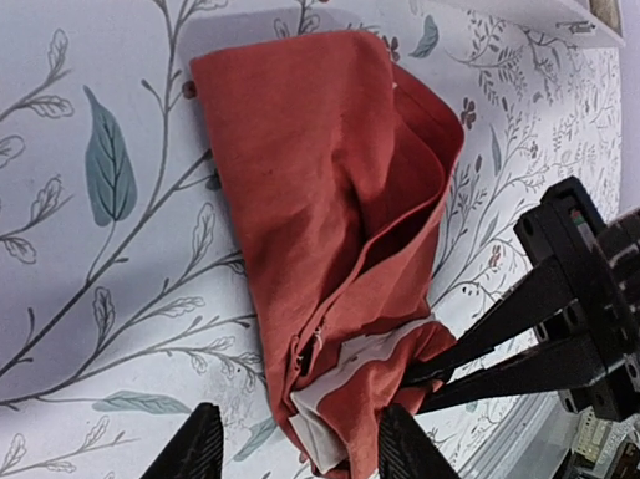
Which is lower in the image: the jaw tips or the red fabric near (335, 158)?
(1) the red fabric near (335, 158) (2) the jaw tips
(2)
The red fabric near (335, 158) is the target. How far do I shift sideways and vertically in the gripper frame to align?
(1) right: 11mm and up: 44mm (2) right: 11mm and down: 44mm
(1)
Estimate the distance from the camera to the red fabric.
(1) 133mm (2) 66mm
(1)
